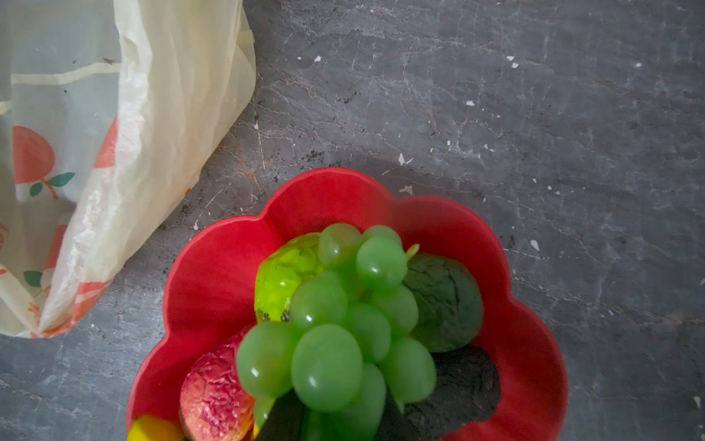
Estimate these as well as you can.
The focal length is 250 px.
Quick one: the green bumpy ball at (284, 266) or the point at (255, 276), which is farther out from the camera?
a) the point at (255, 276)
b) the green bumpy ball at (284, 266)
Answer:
a) the point at (255, 276)
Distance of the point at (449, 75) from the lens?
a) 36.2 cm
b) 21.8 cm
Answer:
b) 21.8 cm
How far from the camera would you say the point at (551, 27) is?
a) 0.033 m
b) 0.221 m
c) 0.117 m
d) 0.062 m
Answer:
b) 0.221 m
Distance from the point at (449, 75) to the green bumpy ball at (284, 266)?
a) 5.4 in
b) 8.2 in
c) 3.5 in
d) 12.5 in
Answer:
b) 8.2 in
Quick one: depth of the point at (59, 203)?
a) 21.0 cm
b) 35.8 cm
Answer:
a) 21.0 cm
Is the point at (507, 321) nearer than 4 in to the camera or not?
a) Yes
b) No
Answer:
b) No
